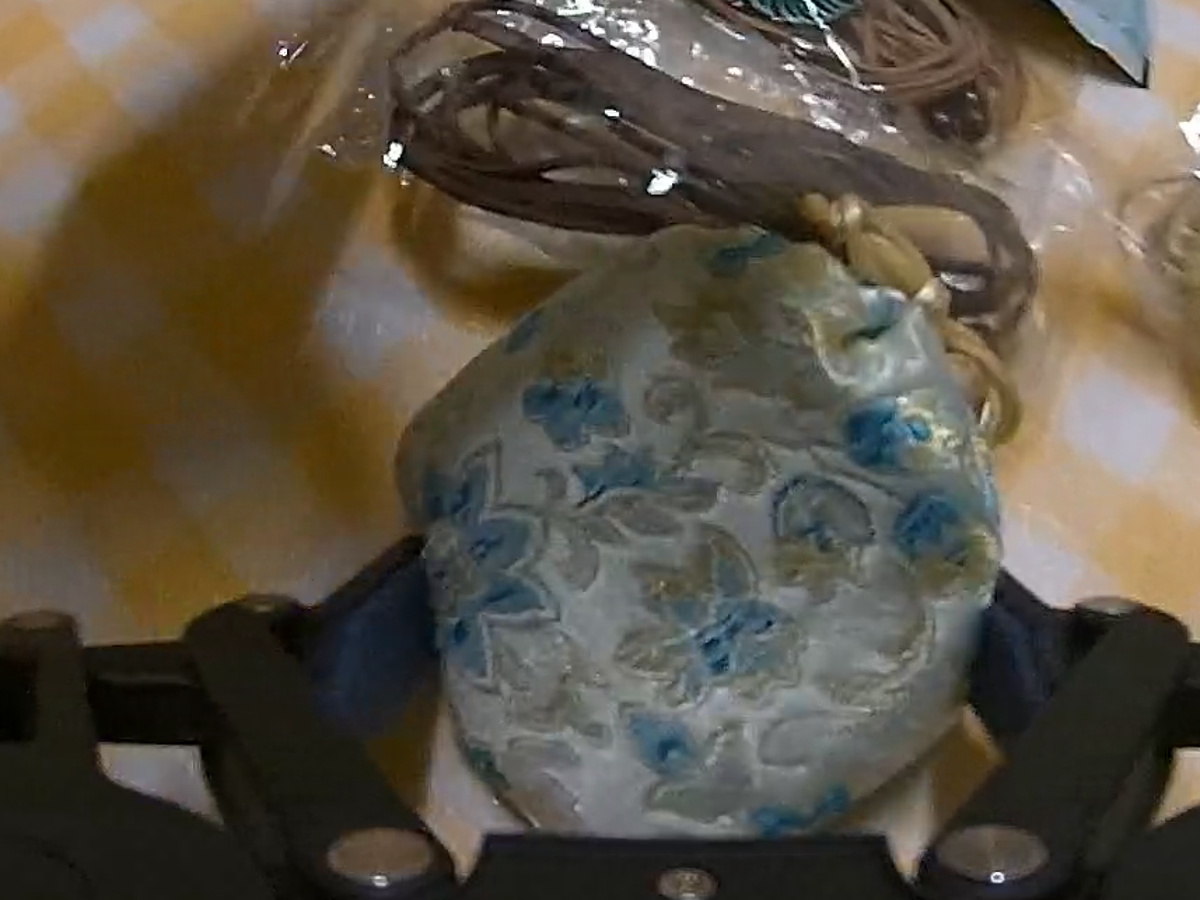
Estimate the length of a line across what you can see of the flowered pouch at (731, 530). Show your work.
Physical span: about 6.6 cm
Edge pixels: (433, 598), (990, 472)
Apparent span = sqrt((990 - 433)^2 + (598 - 472)^2) = 571 px
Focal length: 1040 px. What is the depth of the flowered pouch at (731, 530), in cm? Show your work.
Depth = focal length * physical span / apparent span = 1040 * 6.6 / 571 = 12.0 cm
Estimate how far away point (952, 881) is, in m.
0.054
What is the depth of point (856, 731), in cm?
10.5
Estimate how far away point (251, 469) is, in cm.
16.5
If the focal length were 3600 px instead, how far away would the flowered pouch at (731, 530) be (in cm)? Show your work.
Depth = focal length * physical span / apparent span = 3600 * 6.6 / 571 = 41.6 cm
